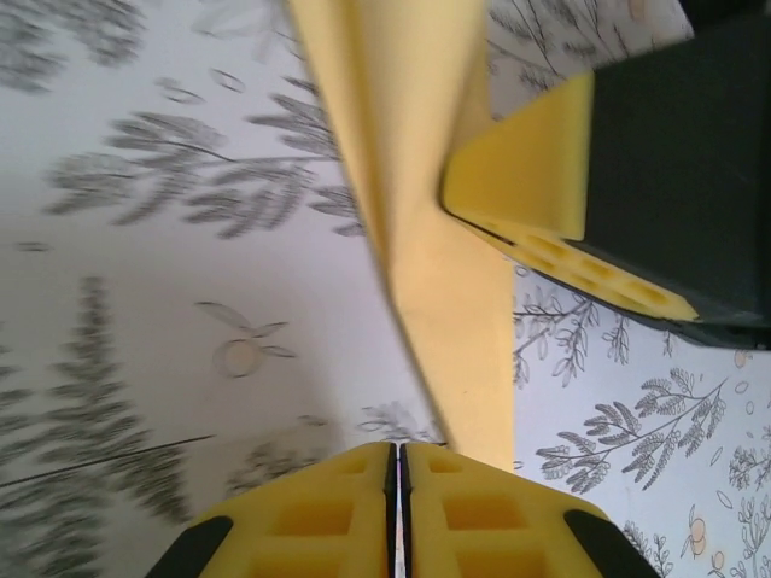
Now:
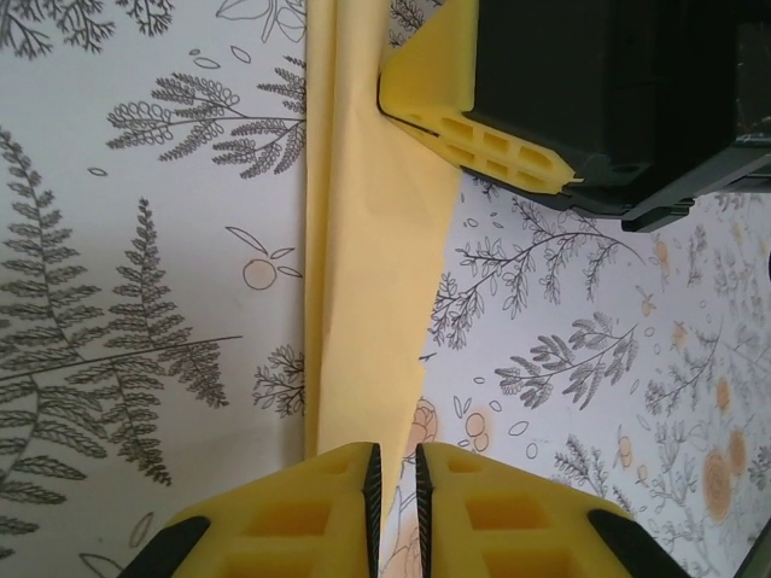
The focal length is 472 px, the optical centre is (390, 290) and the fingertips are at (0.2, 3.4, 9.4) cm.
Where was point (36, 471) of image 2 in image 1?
out of view
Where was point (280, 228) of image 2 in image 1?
[269, 299]
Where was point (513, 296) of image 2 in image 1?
[567, 358]
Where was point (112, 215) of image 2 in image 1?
[51, 299]
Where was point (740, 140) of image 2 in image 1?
out of view
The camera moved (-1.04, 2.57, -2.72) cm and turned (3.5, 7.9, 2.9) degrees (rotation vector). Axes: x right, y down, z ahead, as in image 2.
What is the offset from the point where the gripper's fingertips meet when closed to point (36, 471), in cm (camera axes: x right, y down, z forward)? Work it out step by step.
In image 1: out of view, so can't triangulate
Estimated depth ≈ 8.7 cm
Right of the camera = (x - centre x) · depth / focal length = (36 - 390) · 8.7 / 472 = -6.5 cm
Down from the camera = (y - centre y) · depth / focal length = (471 - 290) · 8.7 / 472 = 3.3 cm
Offset = (right, down, depth) - fingertips = (-6.5, 3.3, 8.7) - (0.2, 3.4, 9.4) = (-6.7, -0.1, -0.7) cm
Would the fingertips close on that exact spot? no
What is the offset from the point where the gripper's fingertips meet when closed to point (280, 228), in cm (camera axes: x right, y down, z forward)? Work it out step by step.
In image 1: (269, 299)
Lens distortion: small
Without the rotation = (269, 299) rotated by (-3.5, -7.9, -2.9) degrees = (197, 337)
Disparity in y = 337 - 228 = 109 px
Pixels from centre = 337 - 290 = 47 px
Depth = (focal length · move down - pixels from centre · move ahead) / disparity = (472 · 2.57 - 47 · (-2.72)) / 109 = (1213.04 - (-127.84)) / 109 = 1340.88 / 109 = 12.3 cm
Right of the camera = (x - centre x) · depth / focal length = (280 - 390) · 12.3 / 472 = -2.9 cm
Down from the camera = (y - centre y) · depth / focal length = (228 - 290) · 12.3 / 472 = -1.6 cm
Offset = (right, down, depth) - fingertips = (-2.9, -1.6, 12.3) - (0.2, 3.4, 9.4) = (-3.1, -5.0, 2.9) cm
Would the fingertips close on that exact spot? no
